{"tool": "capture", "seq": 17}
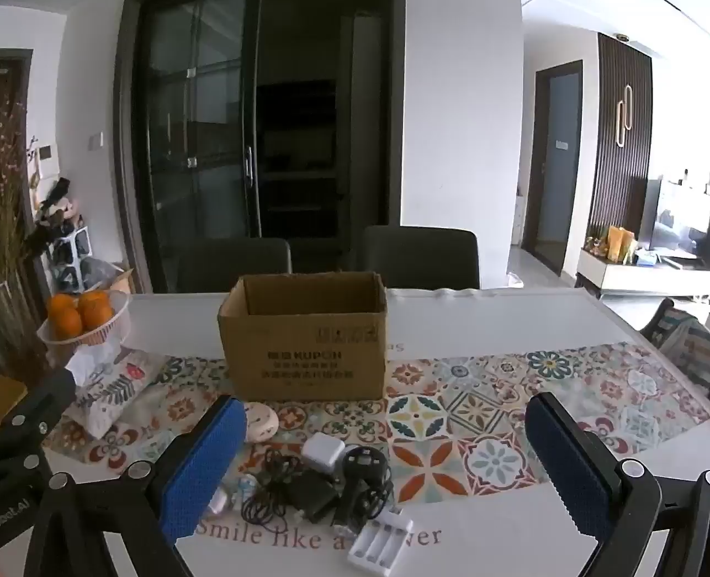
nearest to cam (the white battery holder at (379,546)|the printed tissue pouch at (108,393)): The white battery holder.
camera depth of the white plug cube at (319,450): 37.5 cm.
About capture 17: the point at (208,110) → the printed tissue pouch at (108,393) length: 157.5 cm.
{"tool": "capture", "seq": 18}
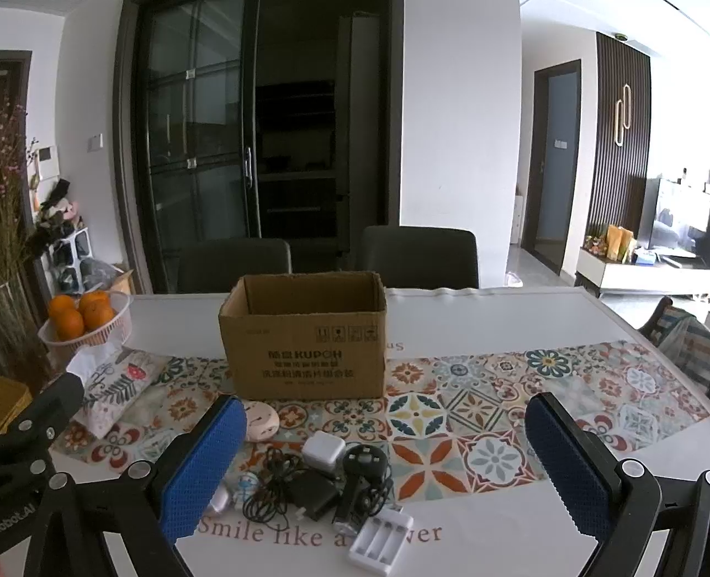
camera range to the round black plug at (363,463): 35.9 cm.
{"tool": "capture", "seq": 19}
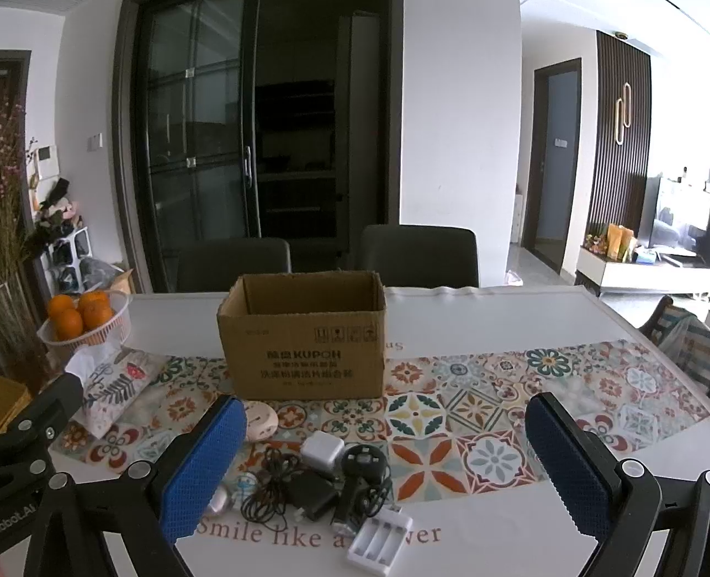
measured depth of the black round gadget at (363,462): 35.7 cm.
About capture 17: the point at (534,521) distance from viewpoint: 27.7 cm.
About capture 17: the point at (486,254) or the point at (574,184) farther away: The point at (574,184).
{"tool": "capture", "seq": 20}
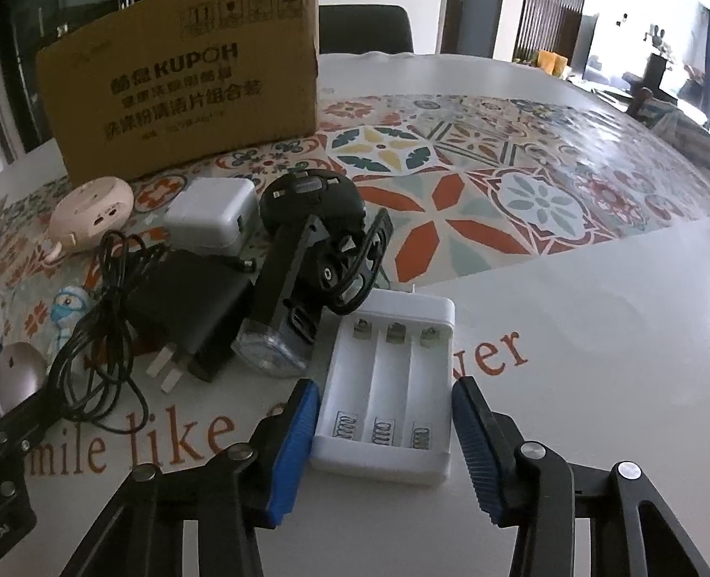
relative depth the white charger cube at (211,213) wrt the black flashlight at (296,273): 2.8 cm.
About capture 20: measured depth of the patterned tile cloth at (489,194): 21.8 cm.
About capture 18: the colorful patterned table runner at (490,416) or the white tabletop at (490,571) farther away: The colorful patterned table runner.
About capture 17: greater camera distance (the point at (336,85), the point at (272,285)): The point at (336,85).
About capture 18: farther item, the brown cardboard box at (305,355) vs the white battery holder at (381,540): The brown cardboard box.
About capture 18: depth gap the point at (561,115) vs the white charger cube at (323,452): 233.6 cm.
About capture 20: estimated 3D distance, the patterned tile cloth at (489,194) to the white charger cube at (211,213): 17.8 cm.
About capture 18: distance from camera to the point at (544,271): 295.7 cm.
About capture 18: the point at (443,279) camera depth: 100.0 cm.
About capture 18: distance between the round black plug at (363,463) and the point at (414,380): 20.4 cm.
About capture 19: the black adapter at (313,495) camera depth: 31.6 cm.
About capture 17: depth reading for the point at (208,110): 148.9 cm.
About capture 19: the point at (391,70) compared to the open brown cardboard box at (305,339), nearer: The open brown cardboard box at (305,339).
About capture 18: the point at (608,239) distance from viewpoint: 213.6 cm.
